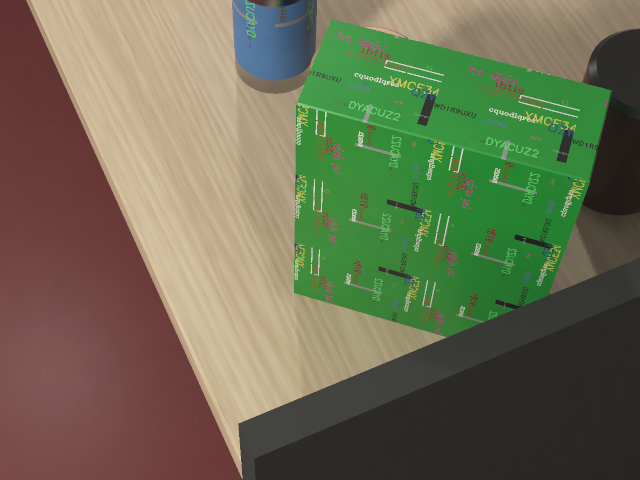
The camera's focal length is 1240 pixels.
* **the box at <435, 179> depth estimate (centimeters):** 64.3
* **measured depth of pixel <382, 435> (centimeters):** 64.9
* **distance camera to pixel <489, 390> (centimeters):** 66.5
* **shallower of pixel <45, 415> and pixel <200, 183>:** pixel <200, 183>
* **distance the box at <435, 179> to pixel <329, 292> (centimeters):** 15.8
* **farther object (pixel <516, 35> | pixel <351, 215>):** pixel <516, 35>
